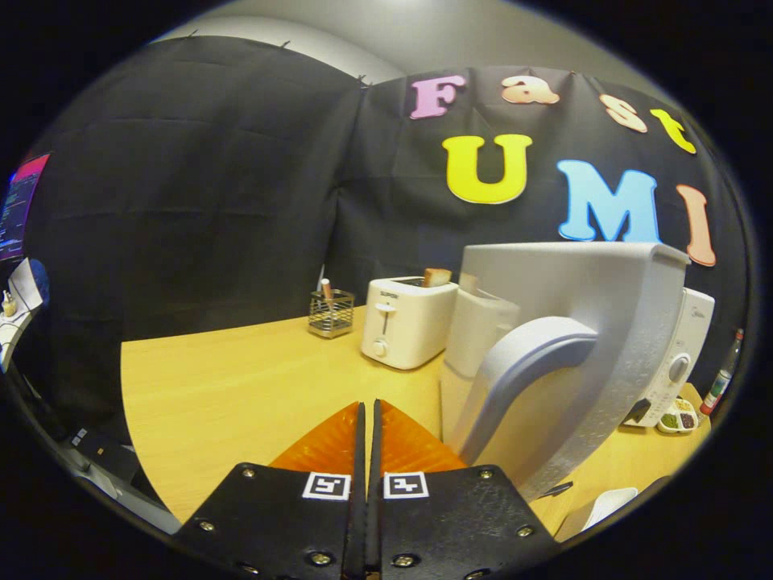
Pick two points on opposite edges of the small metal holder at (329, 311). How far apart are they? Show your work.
Real size ≈ 10.1 cm
Edge pixels: (309, 311), (352, 315)
Apparent size = sqrt((352 - 309)^2 + (315 - 311)^2) = 43 px
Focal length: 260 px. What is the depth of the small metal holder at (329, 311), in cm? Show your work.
Distance = focal length * real size / apparent size = 260 * 10.1 / 43 = 61.1 cm
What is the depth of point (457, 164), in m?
0.755
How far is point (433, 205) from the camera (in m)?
0.819
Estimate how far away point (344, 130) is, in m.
0.947
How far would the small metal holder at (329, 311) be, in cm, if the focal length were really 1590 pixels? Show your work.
Distance = focal length * real size / apparent size = 1590 * 10.1 / 43 = 373.5 cm
